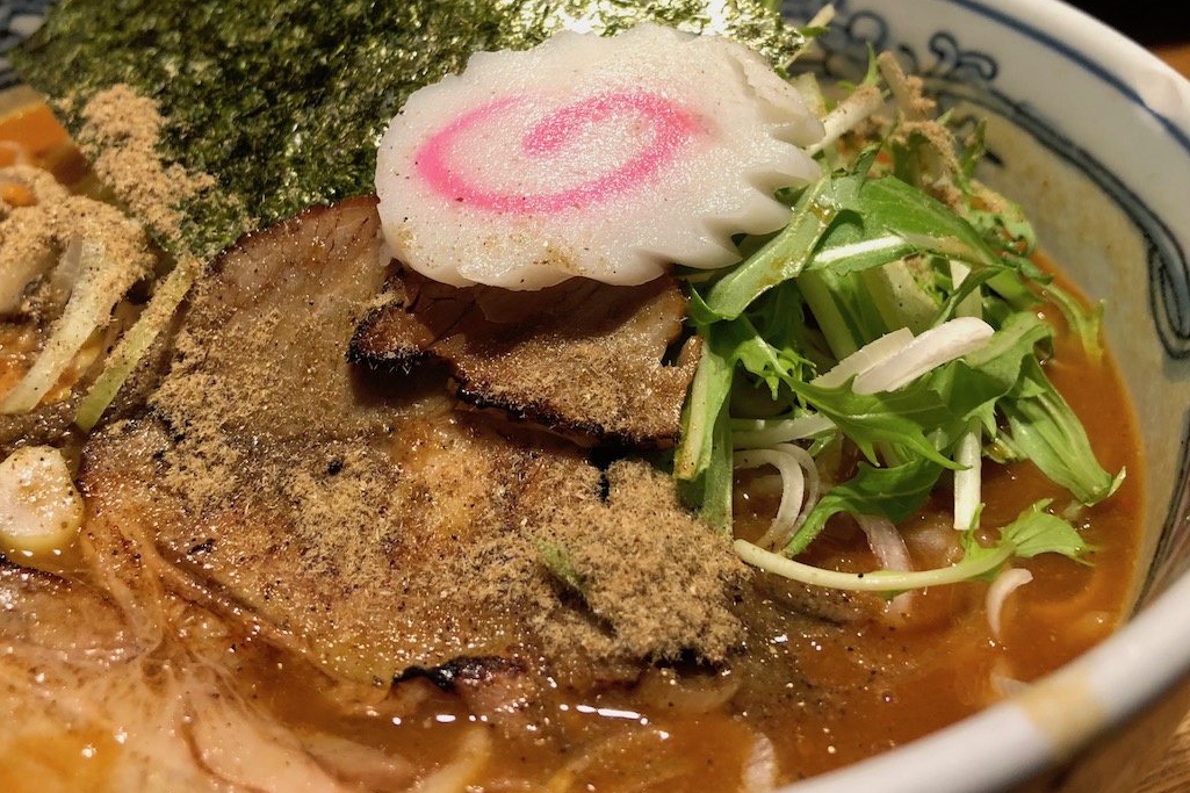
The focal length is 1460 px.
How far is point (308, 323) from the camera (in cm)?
16.6
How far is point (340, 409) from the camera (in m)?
0.160
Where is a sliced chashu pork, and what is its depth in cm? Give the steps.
Location: (389, 491)
Opposite edges: (157, 389), (733, 647)
Size in pixels = sqrt((733 - 157)^2 + (647 - 389)^2) = 631 px
True size: about 6.6 cm
Depth = focal length * true size / size in pixels = 1460 * 6.6 / 631 = 15.3 cm
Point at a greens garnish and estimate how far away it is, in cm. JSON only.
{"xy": [892, 346], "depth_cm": 15.9}
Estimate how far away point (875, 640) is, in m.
0.147
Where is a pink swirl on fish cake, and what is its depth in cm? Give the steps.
Location: (560, 144)
Opposite edges: (420, 173), (702, 129)
Size in pixels = sqrt((702 - 420)^2 + (173 - 129)^2) = 285 px
True size: about 3.1 cm
Depth = focal length * true size / size in pixels = 1460 * 3.1 / 285 = 15.9 cm
